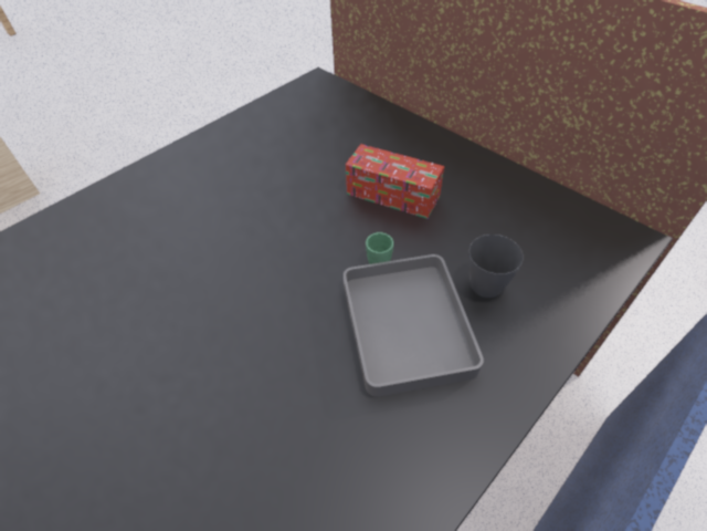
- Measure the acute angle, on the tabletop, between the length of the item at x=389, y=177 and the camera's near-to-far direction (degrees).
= 62
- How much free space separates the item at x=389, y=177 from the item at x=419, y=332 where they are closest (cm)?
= 12.8
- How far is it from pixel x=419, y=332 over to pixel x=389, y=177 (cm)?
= 32.6
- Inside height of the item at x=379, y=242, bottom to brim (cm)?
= 5.2
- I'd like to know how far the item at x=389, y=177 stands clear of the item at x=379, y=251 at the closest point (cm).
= 12.5
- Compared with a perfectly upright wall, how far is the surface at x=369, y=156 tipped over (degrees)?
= 90
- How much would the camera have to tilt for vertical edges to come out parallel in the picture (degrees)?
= 50
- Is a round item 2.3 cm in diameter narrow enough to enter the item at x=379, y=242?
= Yes
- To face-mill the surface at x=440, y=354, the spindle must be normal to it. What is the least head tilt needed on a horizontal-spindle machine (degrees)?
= 90
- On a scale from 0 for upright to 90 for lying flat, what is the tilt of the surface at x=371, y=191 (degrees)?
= 0
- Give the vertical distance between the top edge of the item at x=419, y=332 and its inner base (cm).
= 3.0
